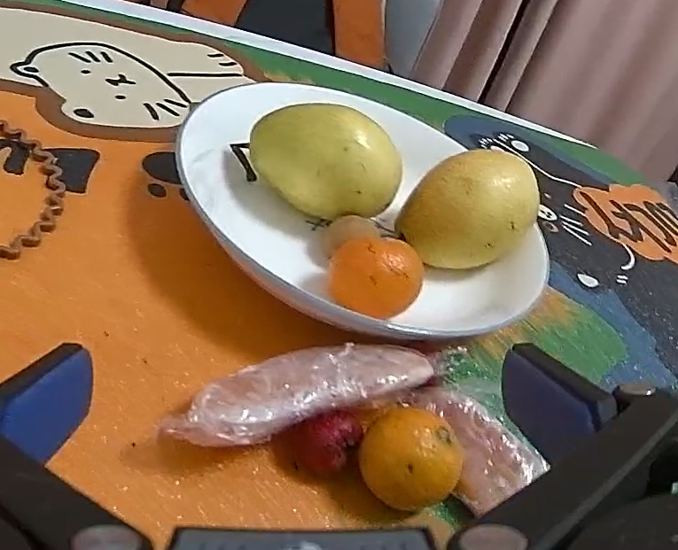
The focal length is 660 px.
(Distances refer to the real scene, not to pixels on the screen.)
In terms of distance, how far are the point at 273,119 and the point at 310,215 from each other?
5.8 centimetres

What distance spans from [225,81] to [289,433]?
0.30 m

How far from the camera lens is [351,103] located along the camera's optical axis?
0.41m

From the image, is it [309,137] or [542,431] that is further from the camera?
[309,137]

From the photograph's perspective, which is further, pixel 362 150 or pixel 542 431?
pixel 362 150

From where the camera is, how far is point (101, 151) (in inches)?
13.70

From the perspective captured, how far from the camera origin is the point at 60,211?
29.9 centimetres

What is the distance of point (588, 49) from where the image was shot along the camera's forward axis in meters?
1.69

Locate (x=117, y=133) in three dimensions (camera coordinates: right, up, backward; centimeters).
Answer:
(-13.0, 8.2, -36.5)

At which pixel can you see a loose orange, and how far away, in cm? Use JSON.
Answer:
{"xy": [409, 457], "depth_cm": 22.9}

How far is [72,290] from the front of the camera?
0.882 feet

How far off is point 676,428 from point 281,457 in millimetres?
181

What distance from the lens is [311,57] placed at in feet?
1.82

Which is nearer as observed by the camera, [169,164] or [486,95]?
[169,164]

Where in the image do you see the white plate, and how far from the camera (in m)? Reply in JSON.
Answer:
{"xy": [448, 302], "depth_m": 0.336}

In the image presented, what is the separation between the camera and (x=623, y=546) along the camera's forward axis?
61 millimetres

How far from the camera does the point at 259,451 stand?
0.25 metres

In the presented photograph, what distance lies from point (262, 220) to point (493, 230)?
0.395ft

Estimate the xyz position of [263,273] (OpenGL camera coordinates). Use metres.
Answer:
(-0.030, 0.001, -0.265)
